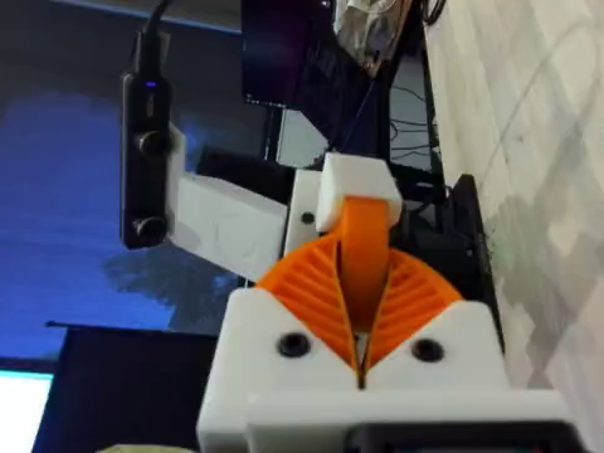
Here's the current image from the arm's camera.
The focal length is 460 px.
Q1. Is the point at (438, 311) set back farther from the camera than the point at (180, 379)?
A1. No

Q2. what is distance of the point at (98, 47) to the camera
Give it in m.
A2. 3.00

Q3. Checking: how far is the point at (63, 379) from my camera right now, in m?
A3. 1.73

Q4. How far is the point at (96, 295) from me, looking through this camera, in m?
A4. 2.31

Q5. The point at (73, 141) and the point at (428, 146): which is further from the camera?
A5. point at (73, 141)

Q6. Calculate the distance from the point at (73, 141) to the point at (98, 47). Give it in m.
A6. 0.74

